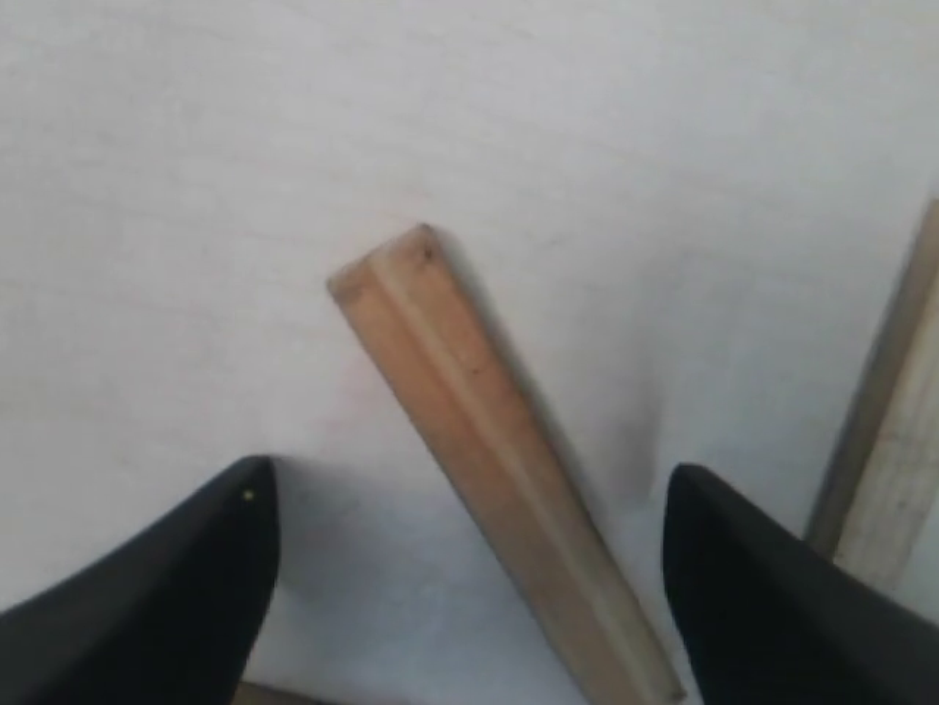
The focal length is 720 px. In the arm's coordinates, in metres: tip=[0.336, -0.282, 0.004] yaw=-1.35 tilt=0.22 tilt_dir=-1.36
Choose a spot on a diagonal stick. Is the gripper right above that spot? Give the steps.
Diagonal stick: at (492, 457)
Where the gripper would land: (469, 493)
Error right in the image ≈ 0.004 m
Error up in the image ≈ 0.006 m
Image right, in the arm's axes = (cos(yaw), sin(yaw)) = (cos(-1.35), sin(-1.35)) = (0.219, -0.976)
Image up, in the arm's axes = (-sin(yaw), cos(yaw)) = (0.976, 0.219)
Move = error right × image right + error up × image up = 0.004 × (0.219, -0.976) + 0.006 × (0.976, 0.219) = (0.007, -0.003) m
Target = tip + move = (0.336, -0.282) + (0.007, -0.003) = (0.343, -0.285) m
Distance to move = √(0.007² + (-0.003)²) = 0.008 m
Lined up (within 0.02 m)? 0.008 < 0.02, so yes
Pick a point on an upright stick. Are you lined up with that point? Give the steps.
Upright stick: at (888, 470)
Where the gripper would land: (469, 493)
Error right in the image ≈ 0.088 m
Error up in the image ≈ -0.007 m, ignoring height (the point only appears above the landing spot because of the viewpoint)
Image right, in the arm's axes = (cos(yaw), sin(yaw)) = (cos(-1.35), sin(-1.35)) = (0.219, -0.976)
Image up, in the arm's axes = (-sin(yaw), cos(yaw)) = (0.976, 0.219)
Move = error right × image right + error up × image up = 0.088 × (0.219, -0.976) + (-0.007) × (0.976, 0.219) = (0.012, -0.087) m
Target = tip + move = (0.336, -0.282) + (0.012, -0.087) = (0.348, -0.369) m
Distance to move = √(0.012² + (-0.087)²) = 0.088 m
Lined up (within 0.02 m)? 0.088 ≥ 0.02, so no
